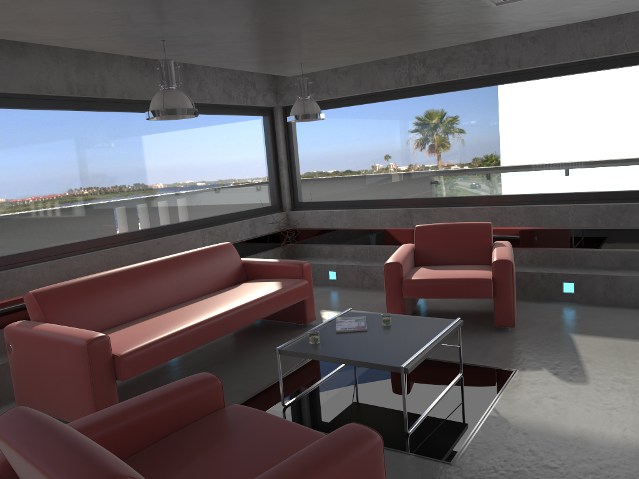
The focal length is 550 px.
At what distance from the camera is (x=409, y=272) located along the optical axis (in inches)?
214

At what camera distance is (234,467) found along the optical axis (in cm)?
218

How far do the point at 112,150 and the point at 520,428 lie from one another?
15.1 feet

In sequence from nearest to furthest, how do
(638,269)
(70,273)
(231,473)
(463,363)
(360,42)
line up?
(231,473)
(463,363)
(360,42)
(70,273)
(638,269)

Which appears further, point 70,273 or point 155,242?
point 155,242

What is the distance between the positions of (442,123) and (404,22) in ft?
9.02

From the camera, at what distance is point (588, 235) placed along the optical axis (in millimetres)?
5903

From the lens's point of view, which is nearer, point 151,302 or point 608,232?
point 151,302

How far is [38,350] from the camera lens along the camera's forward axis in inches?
150

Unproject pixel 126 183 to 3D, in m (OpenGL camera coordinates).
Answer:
(-2.04, 0.60, -5.87)

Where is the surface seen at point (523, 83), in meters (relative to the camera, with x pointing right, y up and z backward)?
(2.27, 1.74, -6.18)

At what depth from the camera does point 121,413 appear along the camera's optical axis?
7.82 feet

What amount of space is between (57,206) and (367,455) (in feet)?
14.2

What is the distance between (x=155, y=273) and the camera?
4992mm

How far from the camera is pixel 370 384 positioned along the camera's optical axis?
4.11 metres

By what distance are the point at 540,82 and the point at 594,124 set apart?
74 cm

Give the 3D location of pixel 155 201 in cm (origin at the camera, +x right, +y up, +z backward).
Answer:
(-183, 43, -619)

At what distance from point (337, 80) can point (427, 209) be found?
2.06 meters

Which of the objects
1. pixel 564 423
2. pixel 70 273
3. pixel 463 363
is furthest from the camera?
pixel 70 273

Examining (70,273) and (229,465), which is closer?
(229,465)

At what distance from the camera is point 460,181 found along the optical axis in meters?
6.75

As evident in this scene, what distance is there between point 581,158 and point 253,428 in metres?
5.01

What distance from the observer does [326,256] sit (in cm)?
777
